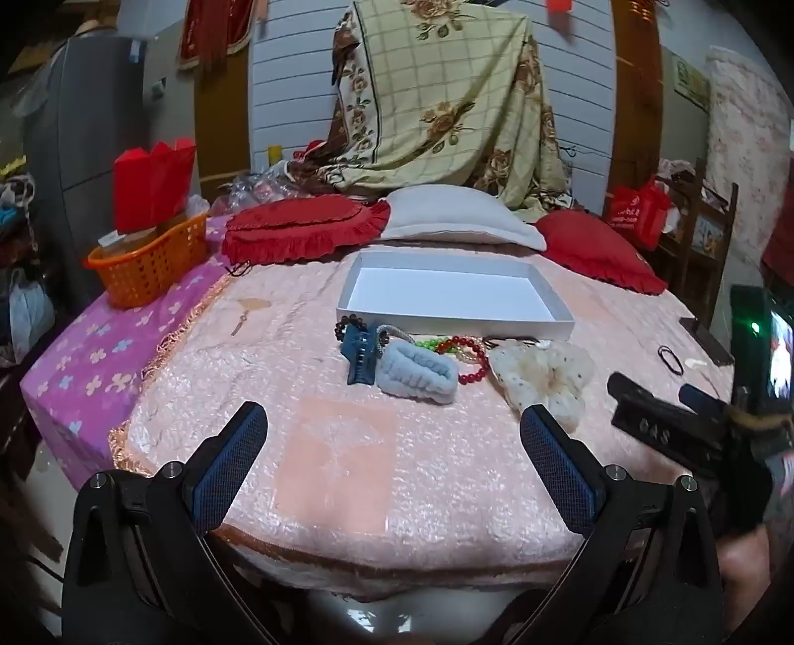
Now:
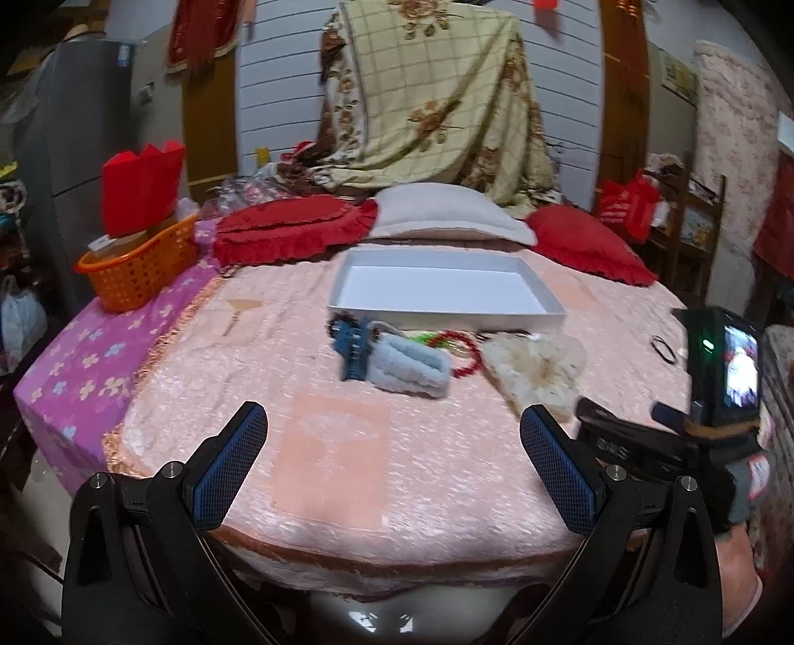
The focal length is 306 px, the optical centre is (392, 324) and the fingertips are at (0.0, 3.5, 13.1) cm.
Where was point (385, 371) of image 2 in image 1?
[392, 377]
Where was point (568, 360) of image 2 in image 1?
[575, 370]
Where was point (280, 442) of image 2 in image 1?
[284, 444]
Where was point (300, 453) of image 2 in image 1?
[305, 456]
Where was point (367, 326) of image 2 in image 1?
[377, 330]
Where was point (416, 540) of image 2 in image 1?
[416, 545]
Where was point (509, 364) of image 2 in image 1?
[516, 373]
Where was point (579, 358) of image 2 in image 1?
[587, 368]
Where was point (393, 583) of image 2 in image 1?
[392, 585]
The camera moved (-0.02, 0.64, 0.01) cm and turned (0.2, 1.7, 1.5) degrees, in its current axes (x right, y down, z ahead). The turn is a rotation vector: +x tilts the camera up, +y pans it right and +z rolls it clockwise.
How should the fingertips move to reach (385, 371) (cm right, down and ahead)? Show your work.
Match in image 1: (392, 377)
Lens distortion: small
Corrected for the turn = (392, 377) rotated by (-0.2, -1.7, -1.5) degrees = (384, 378)
Disparity in y = 378 − 371 = 7 px, too small to triangulate
Depth ≈ 29.9 cm
Right of the camera = (x − centre x) × depth ÷ focal length = (385 − 392) × 29.9 ÷ 306 = -0.7 cm
Down from the camera = (y − centre y) × depth ÷ focal length = (371 − 324) × 29.9 ÷ 306 = 4.6 cm
From the fingertips = (right, down, depth) − fingertips = (-0.7, 4.6, 29.9) − (0.0, 3.5, 13.1) = (-0.7, 1.1, 16.8) cm
Would the fingertips close on that exact spot? no
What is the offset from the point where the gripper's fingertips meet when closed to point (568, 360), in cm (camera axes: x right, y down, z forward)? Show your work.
Match in image 1: (575, 370)
Lens distortion: too large to triangulate
Depth ≈ 28.9 cm
Right of the camera ≈ 18.9 cm
Down from the camera ≈ 3.8 cm
From the fingertips = (right, down, depth) − fingertips = (18.9, 3.8, 28.9) − (0.0, 3.5, 13.1) = (18.9, 0.3, 15.8) cm
Would the fingertips close on that exact spot? no
